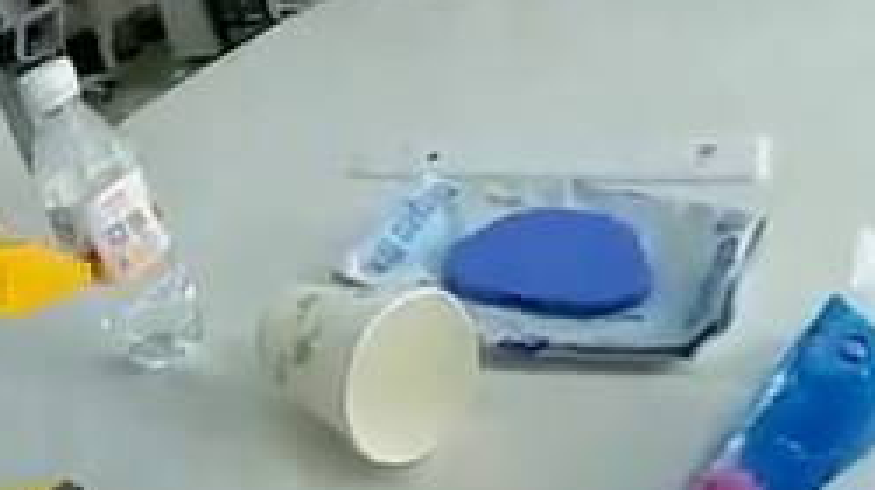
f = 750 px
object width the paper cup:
8.9 centimetres.
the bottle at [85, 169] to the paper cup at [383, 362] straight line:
18.9 centimetres.
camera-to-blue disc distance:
37.5 centimetres.
